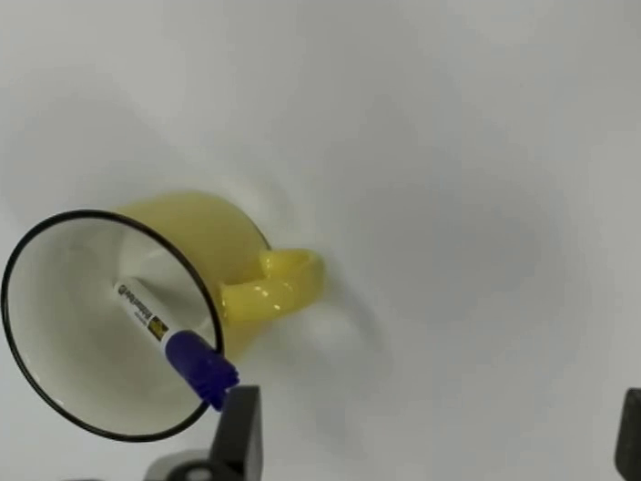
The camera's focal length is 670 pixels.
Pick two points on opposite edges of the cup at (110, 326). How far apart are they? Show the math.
True size ≈ 12.0 cm
Endpoints: (41, 397), (232, 204)
Size in the image = sqrt((232 - 41)^2 + (397 - 204)^2) = 272 px
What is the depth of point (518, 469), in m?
0.34
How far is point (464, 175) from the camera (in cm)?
29.1
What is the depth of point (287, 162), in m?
0.31
